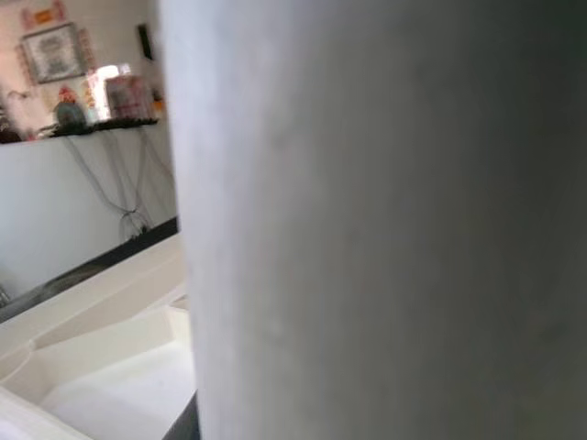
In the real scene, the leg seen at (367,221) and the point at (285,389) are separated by one inch, point to point.
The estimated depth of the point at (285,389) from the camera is two inches.
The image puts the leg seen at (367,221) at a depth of two inches.
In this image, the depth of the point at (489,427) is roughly two inches.
